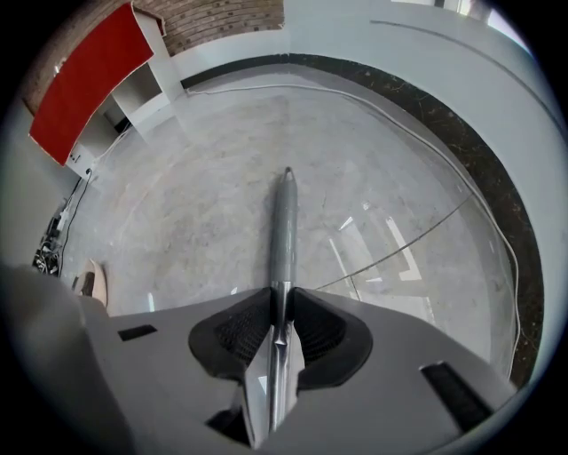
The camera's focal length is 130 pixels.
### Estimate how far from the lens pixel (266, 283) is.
Around 11.3cm.

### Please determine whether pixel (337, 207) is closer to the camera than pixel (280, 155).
yes

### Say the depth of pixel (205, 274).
11.8cm or so.

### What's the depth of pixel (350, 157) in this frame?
16.8cm or so.

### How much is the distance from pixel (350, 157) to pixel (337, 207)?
It comes to 9.0cm.

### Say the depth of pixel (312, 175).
Estimated at 15.7cm.

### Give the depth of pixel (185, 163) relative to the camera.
18.9cm from the camera.

